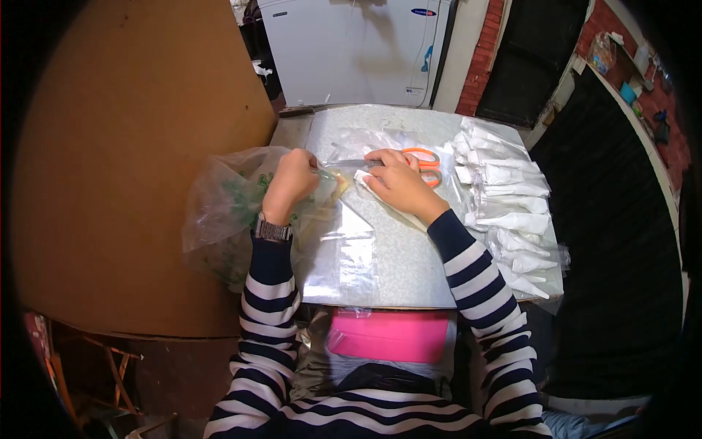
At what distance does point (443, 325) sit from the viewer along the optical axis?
1.331ft

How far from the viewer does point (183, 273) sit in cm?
22.1

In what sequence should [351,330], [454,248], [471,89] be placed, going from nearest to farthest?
[454,248] < [351,330] < [471,89]

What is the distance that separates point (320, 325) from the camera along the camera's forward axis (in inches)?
17.43

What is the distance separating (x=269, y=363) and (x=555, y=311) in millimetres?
489

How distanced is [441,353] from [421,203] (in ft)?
1.101

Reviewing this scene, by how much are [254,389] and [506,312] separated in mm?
326

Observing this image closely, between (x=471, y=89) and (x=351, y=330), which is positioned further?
(x=471, y=89)

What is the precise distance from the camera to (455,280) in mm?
281

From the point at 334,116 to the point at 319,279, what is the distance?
14.06 inches

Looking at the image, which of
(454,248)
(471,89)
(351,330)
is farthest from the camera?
(471,89)

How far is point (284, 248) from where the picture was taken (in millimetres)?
278

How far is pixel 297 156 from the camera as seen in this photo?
29.0cm

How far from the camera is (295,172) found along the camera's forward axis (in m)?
0.274

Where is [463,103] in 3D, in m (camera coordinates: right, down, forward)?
(0.542, -0.569, 0.881)

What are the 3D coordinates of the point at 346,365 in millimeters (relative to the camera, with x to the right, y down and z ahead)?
(-10, 293, 390)

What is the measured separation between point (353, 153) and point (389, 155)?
0.078 m

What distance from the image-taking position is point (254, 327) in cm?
26.1

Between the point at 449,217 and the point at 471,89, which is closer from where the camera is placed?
the point at 449,217

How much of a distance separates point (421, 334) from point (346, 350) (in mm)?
155

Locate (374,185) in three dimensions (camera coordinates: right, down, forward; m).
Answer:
(0.036, -0.056, 0.345)

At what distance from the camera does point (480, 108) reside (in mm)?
916
